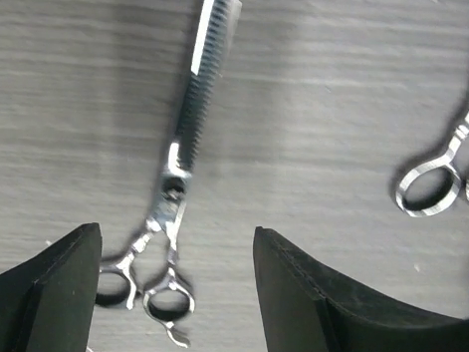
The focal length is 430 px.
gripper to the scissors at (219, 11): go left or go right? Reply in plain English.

Right.

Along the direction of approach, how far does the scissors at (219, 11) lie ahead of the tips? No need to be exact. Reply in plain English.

5 centimetres along the approach axis.

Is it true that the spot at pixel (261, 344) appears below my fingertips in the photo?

Yes.

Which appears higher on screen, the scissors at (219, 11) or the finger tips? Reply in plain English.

In the frame, the scissors at (219, 11) appears higher than the finger tips.

